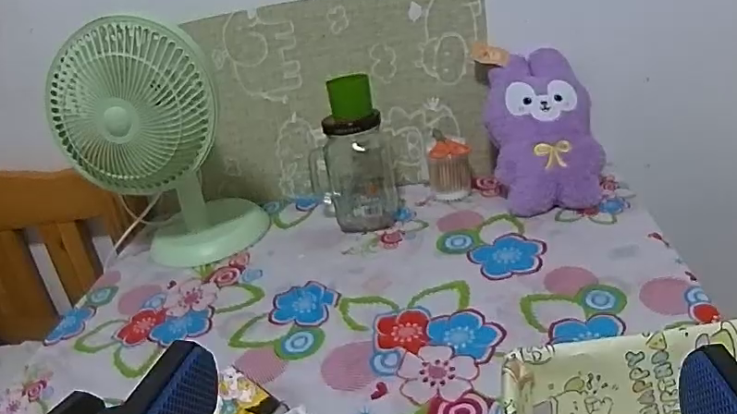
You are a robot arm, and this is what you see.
Which way do you tap the green desk fan, right or left in this view, to open the gap between it and the purple plush bunny? Left
Would shoving the green desk fan leftward bring it closer to the middle of the picture? No
Hit the purple plush bunny sideways toward the nearest side edge of the frame. Which way is that, right or left? Right
If I pad the canvas so the pale yellow cartoon-print fabric bin near (602,390) ends up centred, which side needs no padding, right or left? Left
For a grab at the centre of this view, which way would the grab be too far relative to the pale yellow cartoon-print fabric bin near (602,390), left or right? Left
